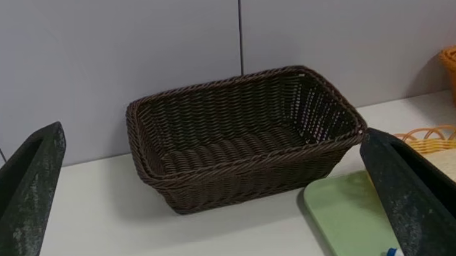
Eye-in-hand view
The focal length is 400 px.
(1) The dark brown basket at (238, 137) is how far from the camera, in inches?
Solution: 25.9
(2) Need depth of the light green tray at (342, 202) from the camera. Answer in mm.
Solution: 528
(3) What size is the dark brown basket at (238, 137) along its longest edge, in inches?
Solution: 11.5
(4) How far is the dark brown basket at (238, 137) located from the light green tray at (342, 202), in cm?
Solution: 19.9
